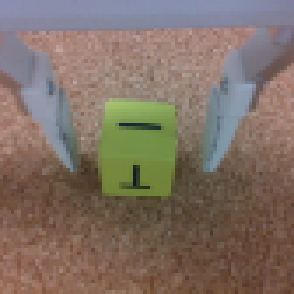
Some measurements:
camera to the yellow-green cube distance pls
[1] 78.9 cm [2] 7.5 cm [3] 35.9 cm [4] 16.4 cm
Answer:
[4]
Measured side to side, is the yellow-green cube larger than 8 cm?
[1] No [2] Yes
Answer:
[1]
